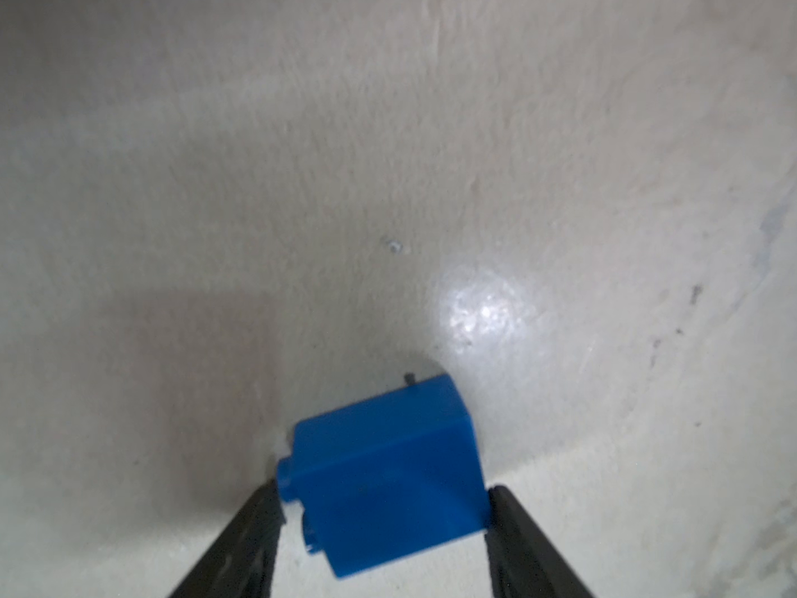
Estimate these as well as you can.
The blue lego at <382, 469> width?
~3.8 cm
